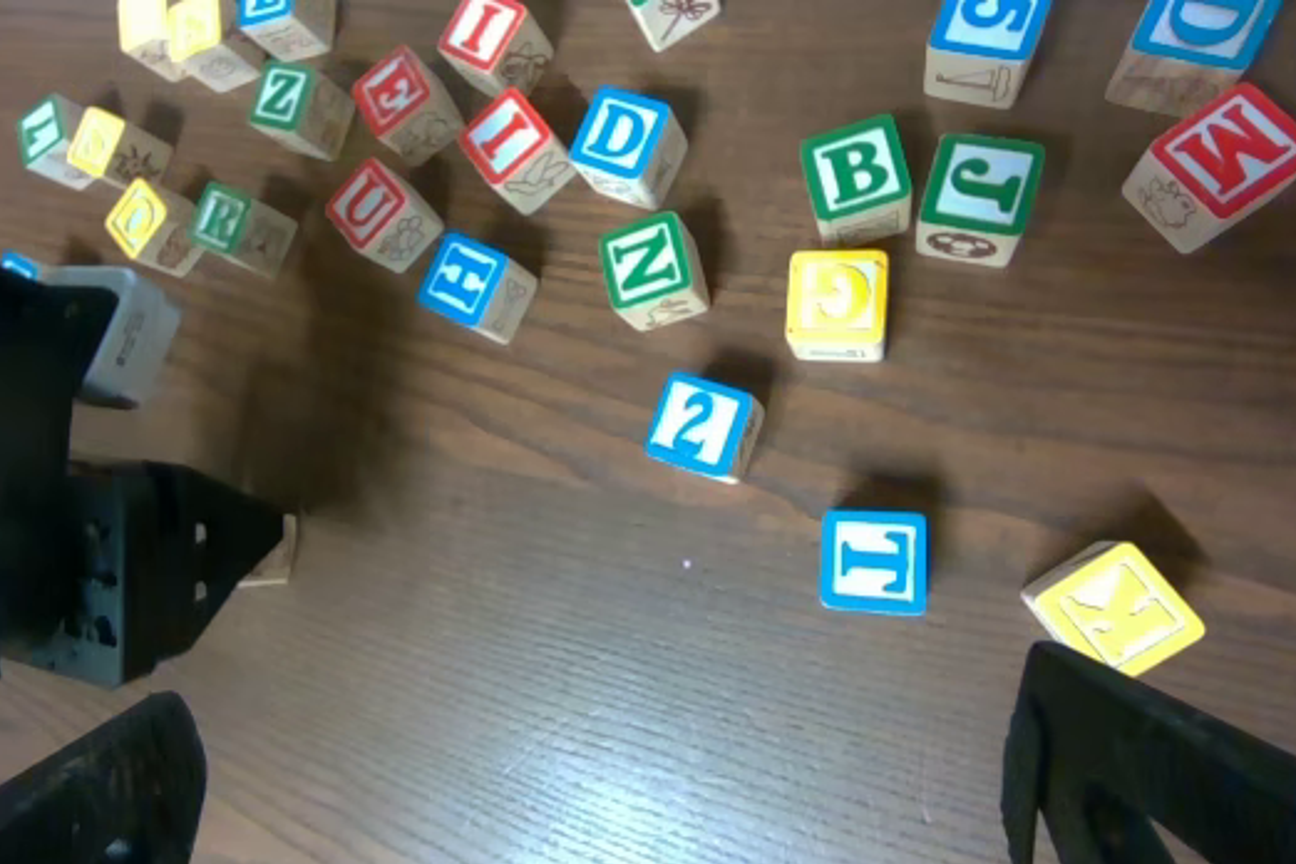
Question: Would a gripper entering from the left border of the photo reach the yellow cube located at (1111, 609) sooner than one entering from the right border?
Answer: No.

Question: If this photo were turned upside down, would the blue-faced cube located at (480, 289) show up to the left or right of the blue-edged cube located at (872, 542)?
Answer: Right.

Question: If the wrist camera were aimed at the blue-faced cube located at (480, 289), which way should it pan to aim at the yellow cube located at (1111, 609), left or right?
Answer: Right.

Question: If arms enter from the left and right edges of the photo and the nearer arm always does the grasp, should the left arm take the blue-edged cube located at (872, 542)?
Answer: No.

